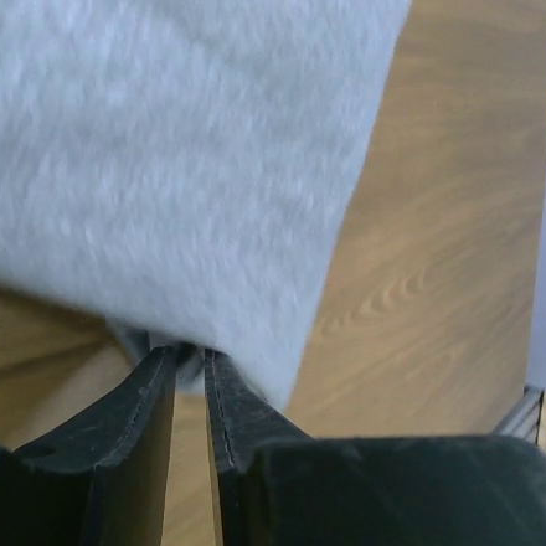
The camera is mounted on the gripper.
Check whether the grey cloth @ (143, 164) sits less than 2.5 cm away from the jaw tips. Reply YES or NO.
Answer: NO
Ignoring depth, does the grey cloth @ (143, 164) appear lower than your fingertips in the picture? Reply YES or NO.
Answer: NO
